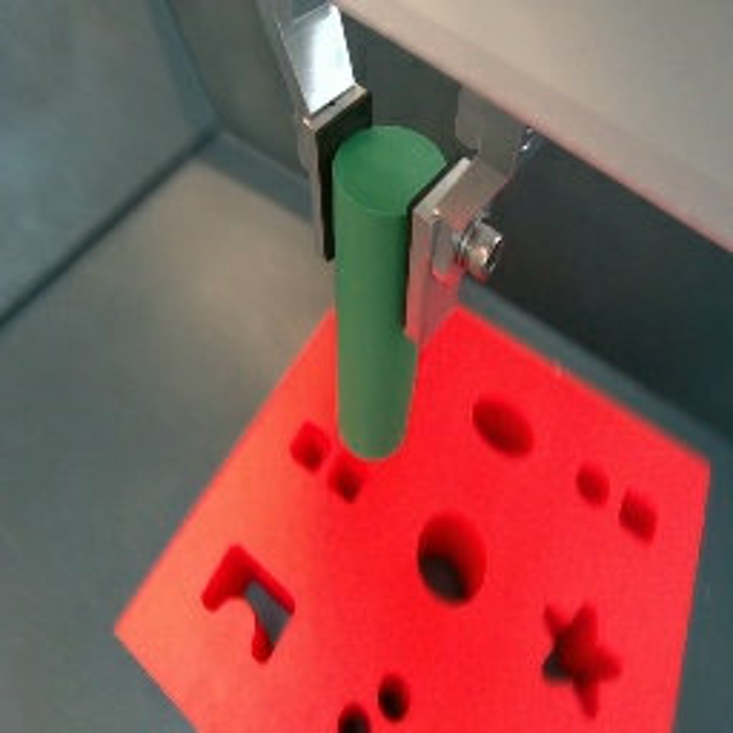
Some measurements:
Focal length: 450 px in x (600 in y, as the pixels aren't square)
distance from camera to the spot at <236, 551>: 9.0 inches
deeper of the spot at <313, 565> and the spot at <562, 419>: the spot at <562, 419>
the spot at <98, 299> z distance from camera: 14.2 inches
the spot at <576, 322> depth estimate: 13.1 inches
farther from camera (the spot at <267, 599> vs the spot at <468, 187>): the spot at <267, 599>
